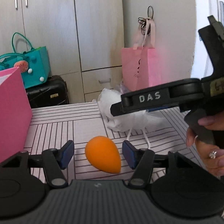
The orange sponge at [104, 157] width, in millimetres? 39mm
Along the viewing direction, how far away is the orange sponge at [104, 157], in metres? 0.151m
